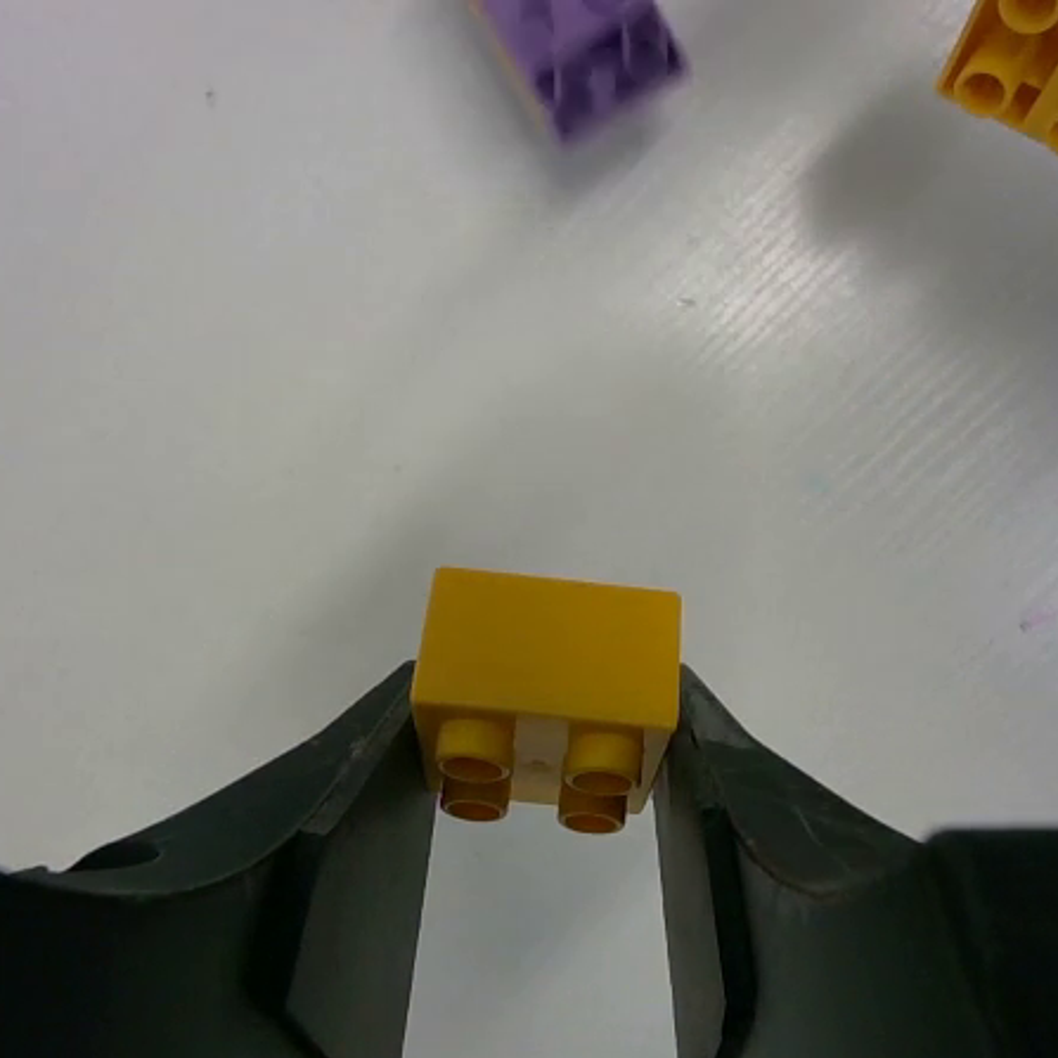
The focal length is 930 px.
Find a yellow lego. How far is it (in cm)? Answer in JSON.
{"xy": [543, 697], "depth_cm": 10.8}
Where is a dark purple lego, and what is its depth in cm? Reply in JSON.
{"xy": [590, 57], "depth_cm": 21.4}
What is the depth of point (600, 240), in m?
0.234
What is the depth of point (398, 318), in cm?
24.2
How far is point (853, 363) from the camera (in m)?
0.235
